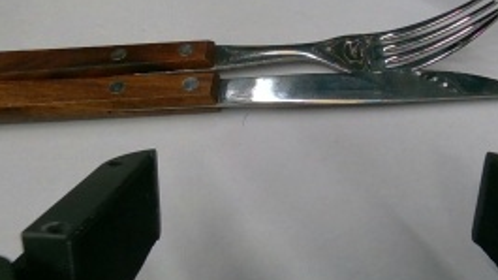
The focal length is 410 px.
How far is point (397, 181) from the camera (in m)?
0.125
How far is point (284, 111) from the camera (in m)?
0.145
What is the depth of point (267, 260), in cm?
11.5
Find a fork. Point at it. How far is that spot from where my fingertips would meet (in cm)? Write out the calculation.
Where the fingertips would meet: pixel (308, 172), depth ≈ 11.2 cm
Fork: pixel (406, 47), depth ≈ 15.1 cm
Forward = object depth − fingertip depth = 15.1 − 11.2 = 3.9 cm
Right of the fingertips ≈ 4.0 cm
Down from the fingertips ≈ -4.3 cm
Straight-line distance = √(forward² + right² + down²) = √(3.9² + 4.0² + (-4.3)²) = 7.0 cm
